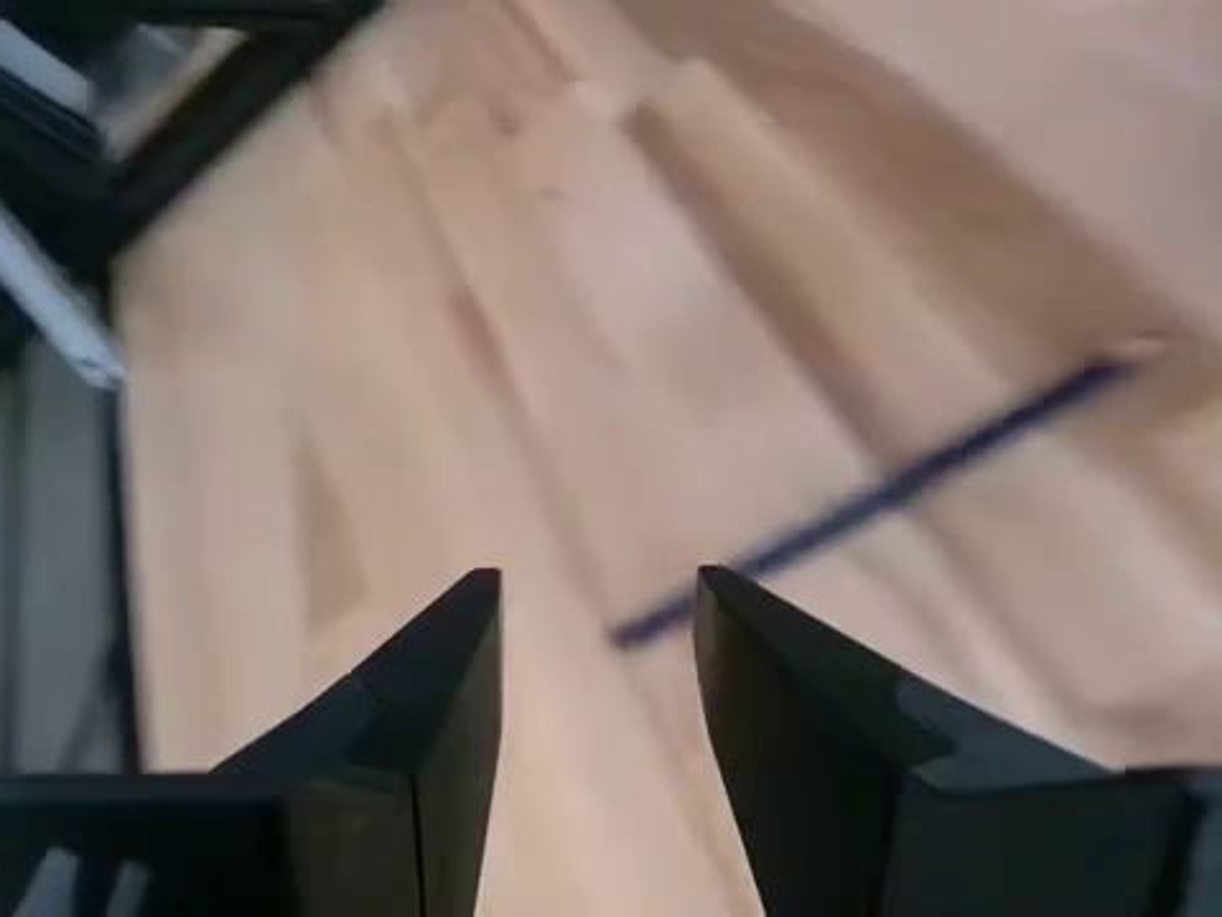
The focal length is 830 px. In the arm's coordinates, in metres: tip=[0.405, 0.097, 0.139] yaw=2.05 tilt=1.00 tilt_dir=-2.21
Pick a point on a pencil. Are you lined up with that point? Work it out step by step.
Pencil: at (897, 485)
Where the gripper would land, going straight down: (881, 752)
Offset right in the picture ≈ 0.019 m
Offset up in the picture ≈ 0.071 m
Picture right, in the arm's axes = (cos(yaw), sin(yaw)) = (cos(2.05), sin(2.05)) = (-0.461, 0.887)
Picture up, in the arm's axes = (-sin(yaw), cos(yaw)) = (-0.887, -0.461)
Move = offset right × picture right + offset up × picture up = 0.019 × (-0.461, 0.887) + 0.071 × (-0.887, -0.461) = (-0.072, -0.016) m
New position = tip + move = (0.405, 0.097) + (-0.072, -0.016) = (0.333, 0.081) m
Length of the move = √((-0.072)² + (-0.016)²) = 0.074 m
Lined up (within 0.02 m)? 0.074 ≥ 0.02, so no
